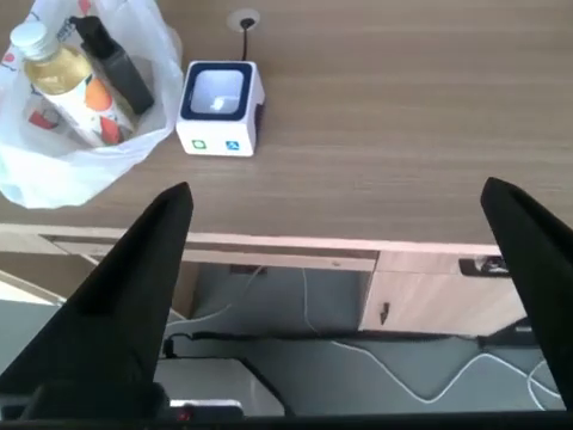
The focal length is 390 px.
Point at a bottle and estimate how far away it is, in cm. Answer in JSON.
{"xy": [60, 72], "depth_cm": 42.2}
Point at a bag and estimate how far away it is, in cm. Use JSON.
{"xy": [49, 171], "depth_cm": 42.5}
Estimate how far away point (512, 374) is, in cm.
102.8
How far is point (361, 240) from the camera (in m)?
0.455
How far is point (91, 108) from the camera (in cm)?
46.4
